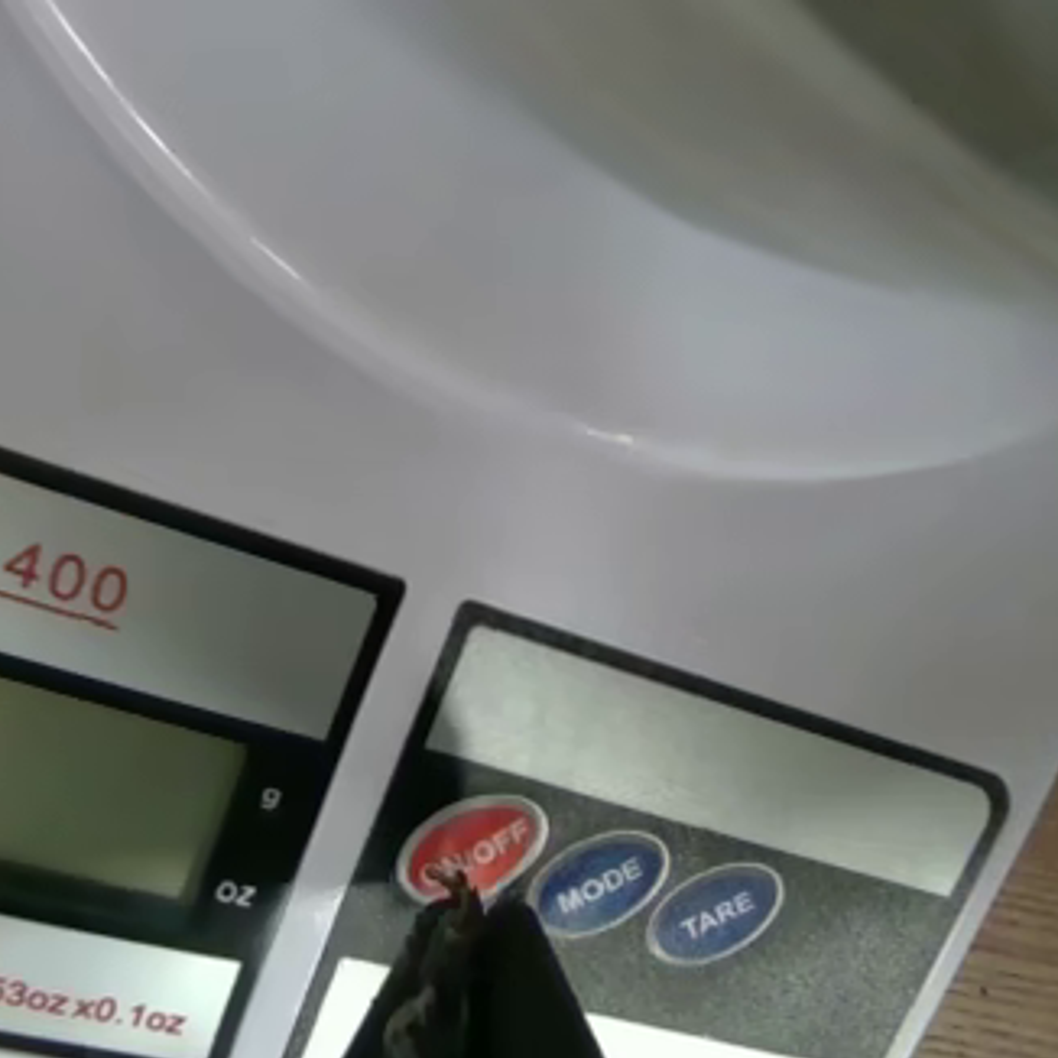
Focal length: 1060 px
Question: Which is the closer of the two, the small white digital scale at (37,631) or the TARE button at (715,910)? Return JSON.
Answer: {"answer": "small white digital scale"}

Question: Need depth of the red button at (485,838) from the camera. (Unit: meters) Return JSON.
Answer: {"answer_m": 0.106}

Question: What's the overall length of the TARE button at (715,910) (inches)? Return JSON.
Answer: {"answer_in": 0.6}

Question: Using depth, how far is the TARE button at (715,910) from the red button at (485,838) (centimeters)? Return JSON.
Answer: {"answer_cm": 2.8}

